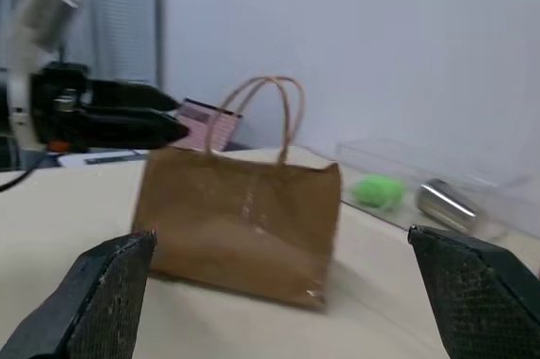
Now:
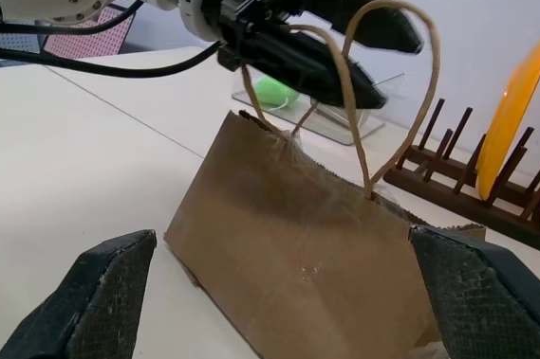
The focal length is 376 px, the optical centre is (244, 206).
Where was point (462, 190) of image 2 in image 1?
out of view
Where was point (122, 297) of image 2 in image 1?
on the gripper
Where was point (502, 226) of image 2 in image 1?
out of view
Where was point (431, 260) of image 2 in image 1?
on the gripper
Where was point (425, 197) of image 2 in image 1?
out of view
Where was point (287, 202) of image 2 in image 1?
moved
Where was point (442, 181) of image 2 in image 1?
out of view
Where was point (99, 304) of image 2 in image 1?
on the gripper
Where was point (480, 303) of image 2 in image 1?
on the gripper
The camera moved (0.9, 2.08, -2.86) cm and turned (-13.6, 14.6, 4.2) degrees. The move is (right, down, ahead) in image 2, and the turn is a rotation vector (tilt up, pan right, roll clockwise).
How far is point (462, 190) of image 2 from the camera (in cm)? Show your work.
In image 1: out of view, so can't triangulate
Depth by eye ≈ 48.0 cm
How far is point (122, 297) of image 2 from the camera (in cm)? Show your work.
In image 1: it moves with the camera, so can't triangulate
Depth by eye ≈ 7.8 cm
